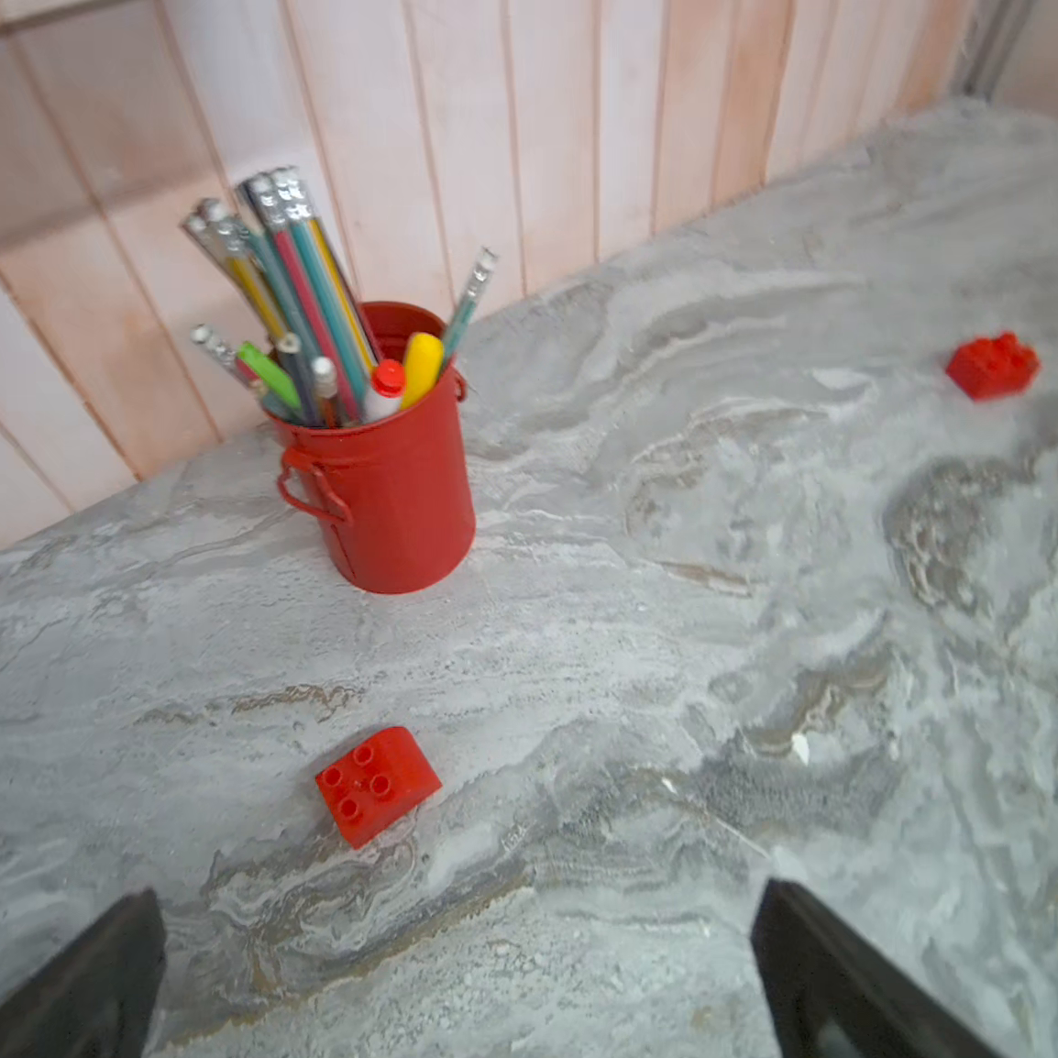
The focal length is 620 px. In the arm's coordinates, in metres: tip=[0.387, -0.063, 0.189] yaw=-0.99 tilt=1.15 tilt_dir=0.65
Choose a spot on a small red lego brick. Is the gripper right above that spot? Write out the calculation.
Small red lego brick: pixel (380, 781)
Where the gripper would land: (532, 1015)
Offset right in the image ~ -0.059 m
Offset up in the image ~ 0.079 m
Image right, in the arm's axes = (cos(yaw), sin(yaw)) = (cos(-0.99), sin(-0.99)) = (0.549, -0.836)
Image up, in the arm's axes = (-sin(yaw), cos(yaw)) = (0.836, 0.549)
Move = offset right * image right + offset up * image up = -0.059 * (0.549, -0.836) + 0.079 * (0.836, 0.549) = (0.034, 0.093) m
Goal = tip + move = (0.387, -0.063) + (0.034, 0.093) = (0.421, 0.030) m
Distance to move = sqrt(0.034**2 + 0.093**2) = 0.099 m
Lined up (within 0.02 m)? 0.099 >= 0.02, so no
